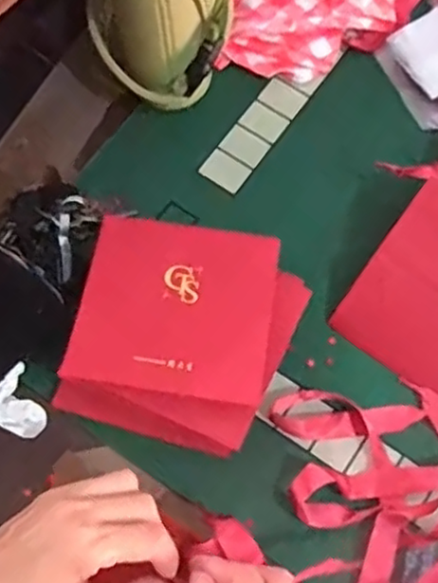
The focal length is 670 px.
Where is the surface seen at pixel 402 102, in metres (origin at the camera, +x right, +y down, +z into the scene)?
(0.166, -0.169, 0.626)

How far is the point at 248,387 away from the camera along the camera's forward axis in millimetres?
477

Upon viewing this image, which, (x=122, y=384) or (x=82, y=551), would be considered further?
(x=122, y=384)

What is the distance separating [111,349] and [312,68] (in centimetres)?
32.6

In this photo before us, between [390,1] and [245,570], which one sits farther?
[390,1]

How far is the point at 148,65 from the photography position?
1.850 feet

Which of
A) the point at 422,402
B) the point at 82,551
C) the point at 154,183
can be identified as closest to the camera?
the point at 82,551

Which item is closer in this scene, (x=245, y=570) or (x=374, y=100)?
(x=245, y=570)

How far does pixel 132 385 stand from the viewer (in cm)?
46.9

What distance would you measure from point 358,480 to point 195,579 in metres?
0.172

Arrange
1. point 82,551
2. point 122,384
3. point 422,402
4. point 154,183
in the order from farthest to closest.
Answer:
point 154,183 > point 422,402 > point 122,384 > point 82,551

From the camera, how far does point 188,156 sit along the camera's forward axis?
0.597m

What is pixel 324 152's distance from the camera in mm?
607

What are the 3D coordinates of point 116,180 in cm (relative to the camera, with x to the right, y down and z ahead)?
(-8.9, -9.4, 58.9)

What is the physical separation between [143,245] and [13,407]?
0.513 ft

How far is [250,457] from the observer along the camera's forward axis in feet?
1.723

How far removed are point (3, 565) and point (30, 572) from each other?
1.8 cm

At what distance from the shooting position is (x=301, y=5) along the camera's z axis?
627 millimetres

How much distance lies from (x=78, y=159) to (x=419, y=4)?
35.0 centimetres

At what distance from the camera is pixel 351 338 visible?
21.23 inches

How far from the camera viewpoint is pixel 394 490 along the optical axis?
1.624 ft

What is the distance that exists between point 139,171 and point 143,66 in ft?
0.275

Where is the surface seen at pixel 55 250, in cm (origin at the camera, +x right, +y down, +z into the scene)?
(-13.1, -3.1, 54.1)
